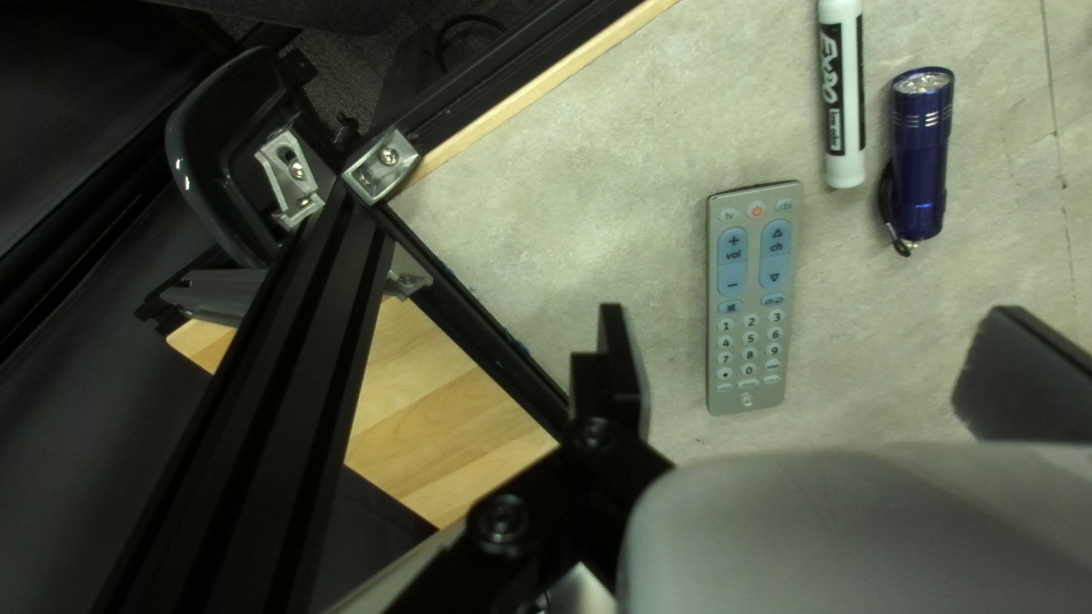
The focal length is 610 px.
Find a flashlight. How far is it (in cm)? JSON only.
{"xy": [919, 154], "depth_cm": 29.4}
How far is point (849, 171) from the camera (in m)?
0.30
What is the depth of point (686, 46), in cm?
27.4
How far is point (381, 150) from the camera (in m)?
0.28
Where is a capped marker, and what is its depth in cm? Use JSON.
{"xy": [844, 103], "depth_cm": 27.9}
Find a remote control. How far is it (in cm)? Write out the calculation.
Location: (752, 298)
Edge pixels: (706, 298), (792, 298)
Size in the image = 792 − 706 = 86 px
Real size ≈ 4.8 cm
Depth = focal length × real size / size in the image = 610 × 4.8 / 86 = 34.0 cm
